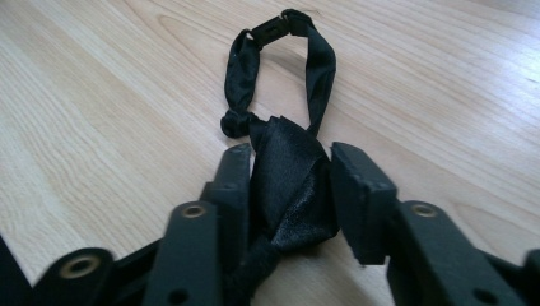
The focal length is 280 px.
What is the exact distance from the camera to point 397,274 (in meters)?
0.07

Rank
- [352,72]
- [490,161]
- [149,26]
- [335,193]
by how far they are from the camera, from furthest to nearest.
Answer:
[149,26]
[352,72]
[490,161]
[335,193]

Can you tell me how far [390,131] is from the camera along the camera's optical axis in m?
0.12

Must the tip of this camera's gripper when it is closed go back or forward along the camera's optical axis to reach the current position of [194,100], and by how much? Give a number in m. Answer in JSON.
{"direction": "forward", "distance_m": 0.026}

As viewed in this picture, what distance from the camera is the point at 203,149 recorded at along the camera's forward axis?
0.12m

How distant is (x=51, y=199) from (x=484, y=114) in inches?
7.68

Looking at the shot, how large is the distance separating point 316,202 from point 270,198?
0.047 ft

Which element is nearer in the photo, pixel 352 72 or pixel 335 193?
pixel 335 193

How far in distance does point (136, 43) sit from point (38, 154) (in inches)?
3.09

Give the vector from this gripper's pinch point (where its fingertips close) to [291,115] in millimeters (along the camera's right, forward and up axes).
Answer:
(1, 19, 24)

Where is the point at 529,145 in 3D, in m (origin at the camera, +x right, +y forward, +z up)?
(0.109, 0.115, 0.003)

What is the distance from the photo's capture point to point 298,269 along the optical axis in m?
0.10

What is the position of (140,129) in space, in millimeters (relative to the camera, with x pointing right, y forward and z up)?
(-62, 133, 11)

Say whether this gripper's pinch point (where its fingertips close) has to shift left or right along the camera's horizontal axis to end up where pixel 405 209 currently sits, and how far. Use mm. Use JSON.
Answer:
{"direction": "right", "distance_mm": 25}

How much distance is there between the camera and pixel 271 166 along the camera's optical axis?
0.09 m

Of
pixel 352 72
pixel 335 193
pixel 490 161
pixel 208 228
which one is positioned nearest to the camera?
pixel 208 228

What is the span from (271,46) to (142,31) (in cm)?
8.1

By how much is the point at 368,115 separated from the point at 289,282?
8.0 centimetres

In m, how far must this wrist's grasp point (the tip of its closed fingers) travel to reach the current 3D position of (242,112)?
0.03

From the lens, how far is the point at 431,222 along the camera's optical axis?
2.49 inches

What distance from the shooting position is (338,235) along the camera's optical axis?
94 millimetres

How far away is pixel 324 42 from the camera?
12.4 cm

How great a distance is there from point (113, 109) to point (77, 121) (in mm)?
19

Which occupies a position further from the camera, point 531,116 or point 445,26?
point 445,26

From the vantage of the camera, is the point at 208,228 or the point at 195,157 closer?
the point at 208,228

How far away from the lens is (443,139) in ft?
0.39

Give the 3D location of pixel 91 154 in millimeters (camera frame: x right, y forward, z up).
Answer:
(-83, 128, -1)
